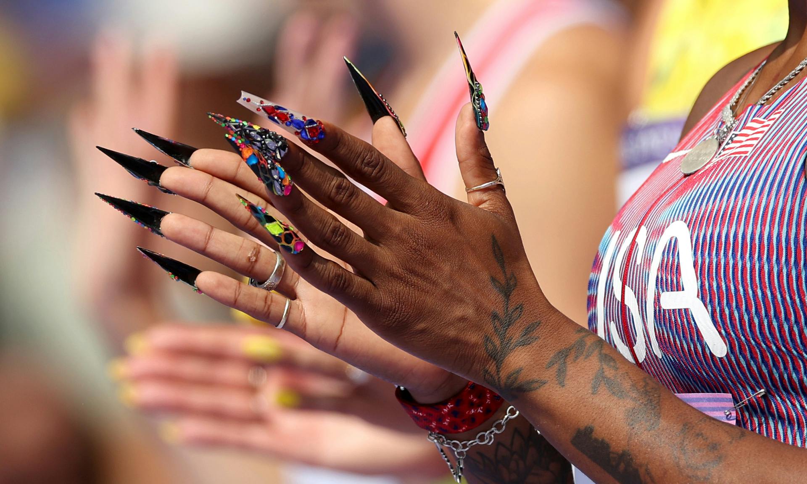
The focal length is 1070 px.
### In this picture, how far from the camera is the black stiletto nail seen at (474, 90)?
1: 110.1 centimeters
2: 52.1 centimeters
2

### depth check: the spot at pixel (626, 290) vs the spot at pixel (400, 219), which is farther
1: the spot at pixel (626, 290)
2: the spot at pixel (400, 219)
1

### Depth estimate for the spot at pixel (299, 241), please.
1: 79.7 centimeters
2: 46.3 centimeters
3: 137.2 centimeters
2

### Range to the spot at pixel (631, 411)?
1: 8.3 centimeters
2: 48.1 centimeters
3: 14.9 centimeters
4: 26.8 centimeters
2

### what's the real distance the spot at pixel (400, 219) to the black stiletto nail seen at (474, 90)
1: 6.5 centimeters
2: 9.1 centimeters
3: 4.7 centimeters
2

